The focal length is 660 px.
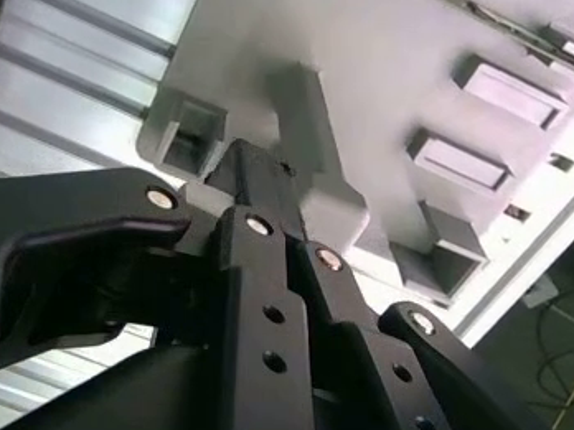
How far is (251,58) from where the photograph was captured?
351 millimetres

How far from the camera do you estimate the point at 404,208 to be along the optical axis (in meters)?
0.41

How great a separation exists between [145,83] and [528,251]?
0.27 meters

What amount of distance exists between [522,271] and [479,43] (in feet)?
0.54

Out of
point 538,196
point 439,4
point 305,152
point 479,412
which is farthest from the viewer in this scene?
point 538,196

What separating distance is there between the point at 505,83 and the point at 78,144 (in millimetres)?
239

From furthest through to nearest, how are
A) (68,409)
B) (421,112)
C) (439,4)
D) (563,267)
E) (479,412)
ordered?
(563,267)
(421,112)
(439,4)
(479,412)
(68,409)

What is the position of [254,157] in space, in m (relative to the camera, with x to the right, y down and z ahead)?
(-0.008, -0.014, 0.162)

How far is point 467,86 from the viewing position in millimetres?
355

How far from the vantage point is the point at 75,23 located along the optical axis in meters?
0.34

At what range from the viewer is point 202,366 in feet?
0.29

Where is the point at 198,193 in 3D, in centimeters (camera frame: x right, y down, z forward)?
(-1.9, -0.5, 13.7)

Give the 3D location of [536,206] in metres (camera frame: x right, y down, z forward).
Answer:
(0.152, -0.005, 0.422)

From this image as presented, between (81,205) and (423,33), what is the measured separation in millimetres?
285

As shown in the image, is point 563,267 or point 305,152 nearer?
point 305,152

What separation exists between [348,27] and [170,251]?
10.23 inches

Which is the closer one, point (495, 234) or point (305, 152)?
point (305, 152)

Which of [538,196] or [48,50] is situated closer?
[48,50]

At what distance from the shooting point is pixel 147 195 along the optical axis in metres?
0.12

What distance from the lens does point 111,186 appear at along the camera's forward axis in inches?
4.34

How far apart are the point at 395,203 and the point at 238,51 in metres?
0.13

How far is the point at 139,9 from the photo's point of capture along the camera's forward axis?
1.108 feet

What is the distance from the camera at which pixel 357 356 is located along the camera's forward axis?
0.330 feet
